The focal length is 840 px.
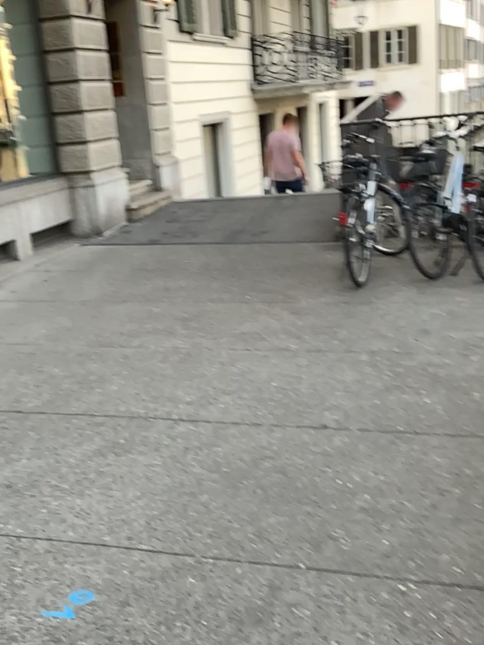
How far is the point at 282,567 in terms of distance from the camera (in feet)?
8.66

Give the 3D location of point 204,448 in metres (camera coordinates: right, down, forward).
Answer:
(-0.16, 0.54, 3.57)

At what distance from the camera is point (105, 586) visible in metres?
2.57

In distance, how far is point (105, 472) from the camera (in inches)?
134

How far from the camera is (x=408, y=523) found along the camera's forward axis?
2.87 metres

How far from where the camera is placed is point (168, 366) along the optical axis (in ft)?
15.3

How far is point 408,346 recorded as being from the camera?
4.73 meters

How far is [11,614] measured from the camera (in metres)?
2.45

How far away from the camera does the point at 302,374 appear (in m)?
4.40

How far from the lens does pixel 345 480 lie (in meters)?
3.21

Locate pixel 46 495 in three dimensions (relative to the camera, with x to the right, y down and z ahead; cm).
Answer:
(-75, 67, 320)
